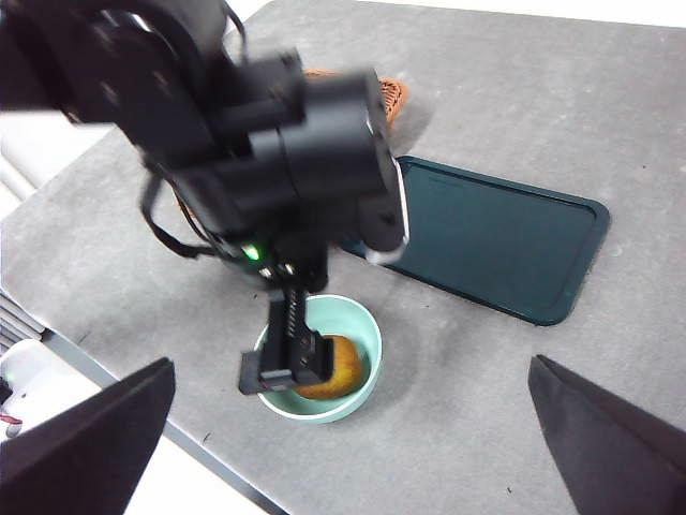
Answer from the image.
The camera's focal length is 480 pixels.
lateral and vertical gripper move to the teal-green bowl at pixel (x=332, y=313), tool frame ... Left: 2cm, down: 15cm.
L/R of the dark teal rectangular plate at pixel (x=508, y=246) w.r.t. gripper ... Right.
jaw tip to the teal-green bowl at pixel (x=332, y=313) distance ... 35cm.
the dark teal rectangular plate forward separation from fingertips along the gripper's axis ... 38cm.
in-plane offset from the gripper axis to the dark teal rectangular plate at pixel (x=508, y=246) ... Right: 17cm, down: 10cm.
